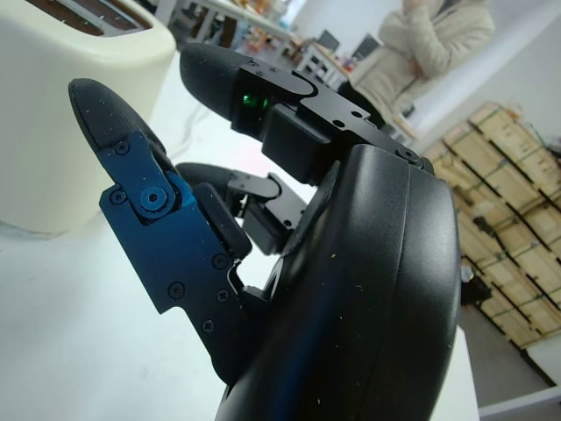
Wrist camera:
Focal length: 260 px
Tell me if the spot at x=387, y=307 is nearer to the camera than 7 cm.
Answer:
Yes
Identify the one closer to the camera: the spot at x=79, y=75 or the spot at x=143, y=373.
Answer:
spot at x=79, y=75
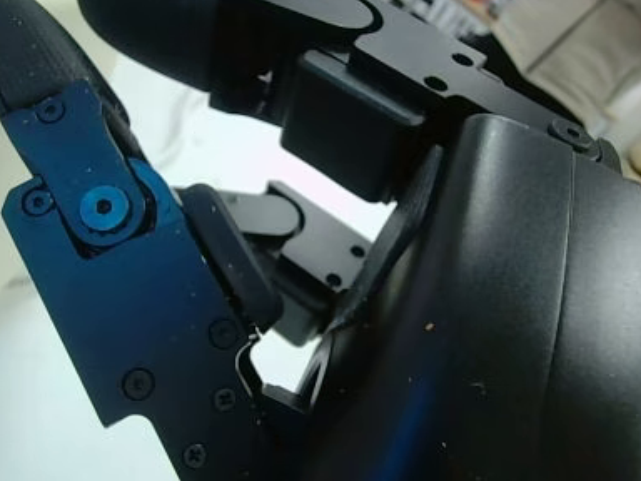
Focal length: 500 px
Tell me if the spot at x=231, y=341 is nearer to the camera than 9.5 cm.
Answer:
Yes
